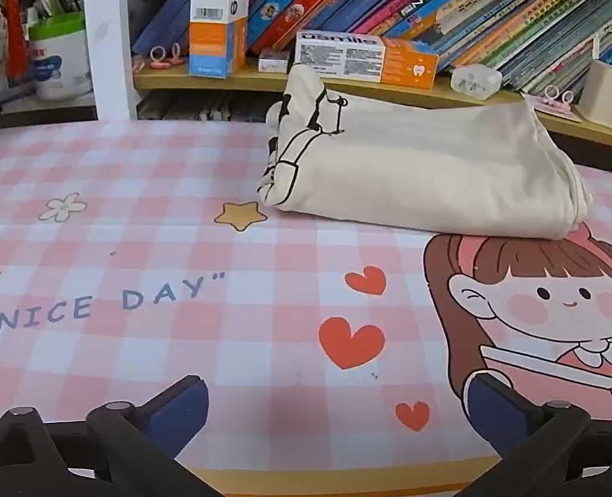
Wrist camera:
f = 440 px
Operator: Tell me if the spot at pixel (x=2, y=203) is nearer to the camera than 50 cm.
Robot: yes
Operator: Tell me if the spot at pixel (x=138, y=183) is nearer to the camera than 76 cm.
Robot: yes
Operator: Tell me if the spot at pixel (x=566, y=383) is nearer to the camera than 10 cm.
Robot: no
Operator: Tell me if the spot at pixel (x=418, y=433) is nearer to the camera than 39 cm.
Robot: yes
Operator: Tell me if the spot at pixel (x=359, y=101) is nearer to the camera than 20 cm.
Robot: no
